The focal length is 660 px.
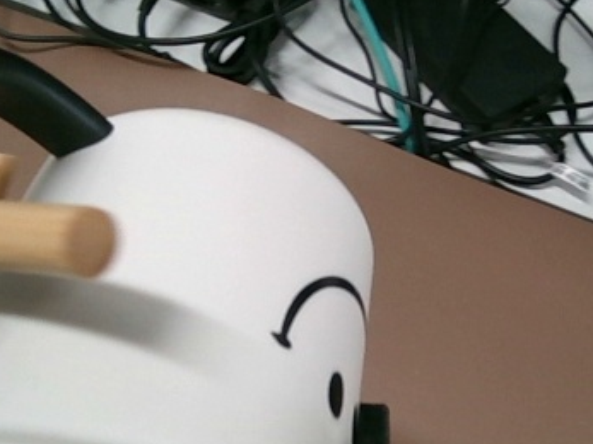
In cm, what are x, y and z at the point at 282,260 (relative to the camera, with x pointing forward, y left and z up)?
(13.9, 0.2, -0.8)

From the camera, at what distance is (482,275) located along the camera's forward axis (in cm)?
43.7

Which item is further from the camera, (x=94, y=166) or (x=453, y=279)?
(x=453, y=279)

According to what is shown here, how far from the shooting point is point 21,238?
0.325 feet

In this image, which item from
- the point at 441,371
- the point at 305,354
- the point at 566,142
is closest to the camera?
the point at 305,354

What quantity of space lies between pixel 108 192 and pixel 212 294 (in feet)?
0.110

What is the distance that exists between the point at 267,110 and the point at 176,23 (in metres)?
0.124

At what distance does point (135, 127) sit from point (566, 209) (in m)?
0.389

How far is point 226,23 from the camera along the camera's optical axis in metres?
0.564

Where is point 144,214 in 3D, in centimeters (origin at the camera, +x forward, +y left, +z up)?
(13.5, 2.9, 0.2)

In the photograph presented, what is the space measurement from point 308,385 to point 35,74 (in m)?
0.081

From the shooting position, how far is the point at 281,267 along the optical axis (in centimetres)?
13.7

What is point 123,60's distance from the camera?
54.1 centimetres

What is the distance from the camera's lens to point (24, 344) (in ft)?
0.375

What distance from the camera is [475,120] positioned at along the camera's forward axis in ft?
1.566

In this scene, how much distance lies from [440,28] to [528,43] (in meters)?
0.070

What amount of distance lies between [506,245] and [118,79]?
32.1cm

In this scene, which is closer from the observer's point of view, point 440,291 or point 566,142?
point 440,291

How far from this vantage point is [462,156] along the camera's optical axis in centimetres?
48.9

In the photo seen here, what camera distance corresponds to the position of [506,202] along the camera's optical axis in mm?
461

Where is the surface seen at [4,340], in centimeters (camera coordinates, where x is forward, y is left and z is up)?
(11.6, 4.8, -2.0)

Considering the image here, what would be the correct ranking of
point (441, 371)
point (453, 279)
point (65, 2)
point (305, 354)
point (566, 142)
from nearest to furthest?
point (305, 354)
point (441, 371)
point (453, 279)
point (566, 142)
point (65, 2)

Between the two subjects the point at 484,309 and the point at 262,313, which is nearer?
the point at 262,313
